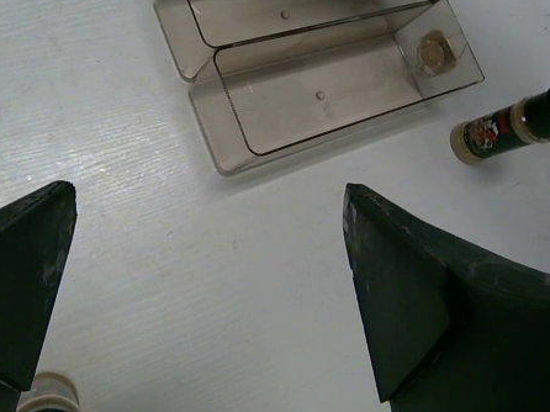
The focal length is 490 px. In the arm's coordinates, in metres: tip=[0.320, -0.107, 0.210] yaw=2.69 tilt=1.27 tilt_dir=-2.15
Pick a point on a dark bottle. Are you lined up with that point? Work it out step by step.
Dark bottle: at (517, 123)
Where the gripper would land, going straight down: (114, 261)
Offset right in the image ≈ 0.304 m
Offset up in the image ≈ 0.113 m
Image right, in the arm's axes = (cos(yaw), sin(yaw)) = (cos(2.69), sin(2.69)) = (-0.900, 0.436)
Image up, in the arm's axes = (-sin(yaw), cos(yaw)) = (-0.436, -0.900)
Move = offset right × image right + offset up × image up = 0.304 × (-0.900, 0.436) + 0.113 × (-0.436, -0.900) = (-0.323, 0.031) m
Target = tip + move = (0.320, -0.107) + (-0.323, 0.031) = (-0.003, -0.076) m
Distance to move = √((-0.323)² + 0.031²) = 0.324 m
Lined up (within 0.02 m)? 0.324 ≥ 0.02, so no
